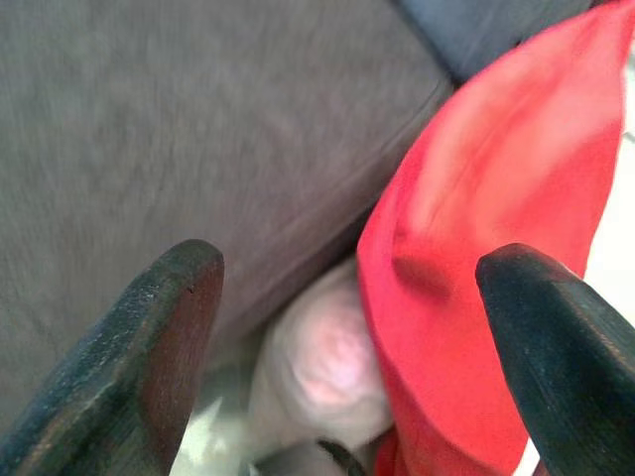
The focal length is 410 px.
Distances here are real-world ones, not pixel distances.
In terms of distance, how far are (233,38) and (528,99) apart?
18.2cm

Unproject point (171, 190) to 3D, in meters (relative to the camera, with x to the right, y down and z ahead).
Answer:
(-0.072, -0.021, 0.194)

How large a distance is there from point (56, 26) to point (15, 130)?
0.06 m

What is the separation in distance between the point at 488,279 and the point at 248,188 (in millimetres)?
149

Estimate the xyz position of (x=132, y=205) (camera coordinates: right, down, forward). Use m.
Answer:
(-0.086, -0.014, 0.185)

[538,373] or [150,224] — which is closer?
[538,373]

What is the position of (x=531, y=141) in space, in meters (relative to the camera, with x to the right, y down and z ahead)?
(0.124, -0.055, 0.235)

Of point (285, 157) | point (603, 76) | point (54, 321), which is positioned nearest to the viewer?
point (54, 321)

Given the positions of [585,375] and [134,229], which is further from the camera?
[134,229]

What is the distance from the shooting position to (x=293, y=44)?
25.2cm

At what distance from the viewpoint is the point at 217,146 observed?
0.686ft

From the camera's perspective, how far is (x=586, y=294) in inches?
2.82

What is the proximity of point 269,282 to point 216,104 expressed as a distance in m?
0.11

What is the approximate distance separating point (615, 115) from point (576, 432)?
310 millimetres

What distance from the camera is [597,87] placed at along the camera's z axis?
0.954ft

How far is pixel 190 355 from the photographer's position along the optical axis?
0.08 m

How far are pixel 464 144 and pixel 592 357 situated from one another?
0.475ft

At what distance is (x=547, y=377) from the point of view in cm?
7.2

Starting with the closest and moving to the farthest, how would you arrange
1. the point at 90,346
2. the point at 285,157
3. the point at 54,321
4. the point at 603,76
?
the point at 90,346, the point at 54,321, the point at 285,157, the point at 603,76

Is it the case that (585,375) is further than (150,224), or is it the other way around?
(150,224)

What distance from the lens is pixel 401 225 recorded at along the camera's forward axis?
0.15 m

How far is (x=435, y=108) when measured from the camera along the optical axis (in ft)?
1.02

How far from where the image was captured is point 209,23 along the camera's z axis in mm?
227
